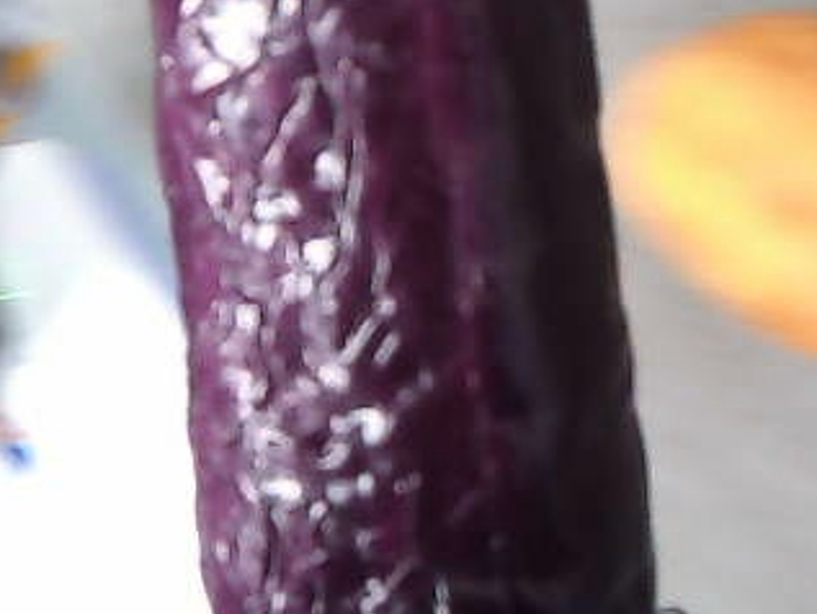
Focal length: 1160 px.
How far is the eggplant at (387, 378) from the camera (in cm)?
10.0
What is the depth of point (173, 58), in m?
0.093
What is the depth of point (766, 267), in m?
0.242
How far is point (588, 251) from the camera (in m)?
0.096
